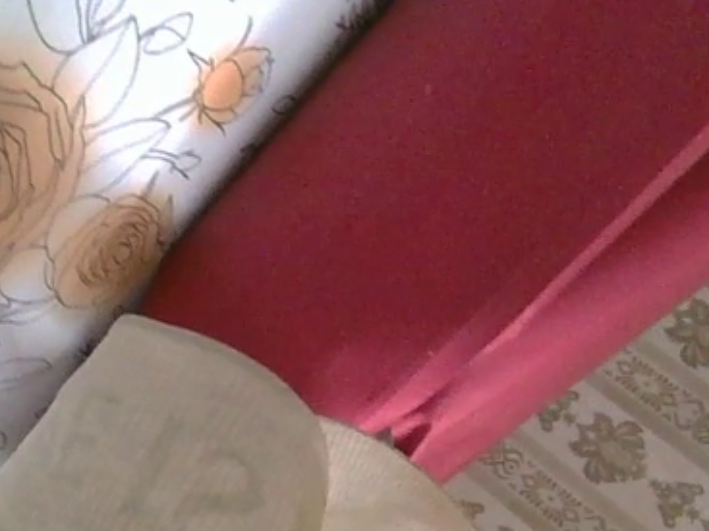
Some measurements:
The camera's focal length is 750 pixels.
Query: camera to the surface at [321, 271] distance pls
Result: 0.147 m.
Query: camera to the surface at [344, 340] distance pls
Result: 0.144 m.
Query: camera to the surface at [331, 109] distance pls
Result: 0.155 m.
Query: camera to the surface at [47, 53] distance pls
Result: 0.102 m.
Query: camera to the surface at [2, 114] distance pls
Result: 0.102 m.
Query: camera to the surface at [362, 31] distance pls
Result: 0.171 m.
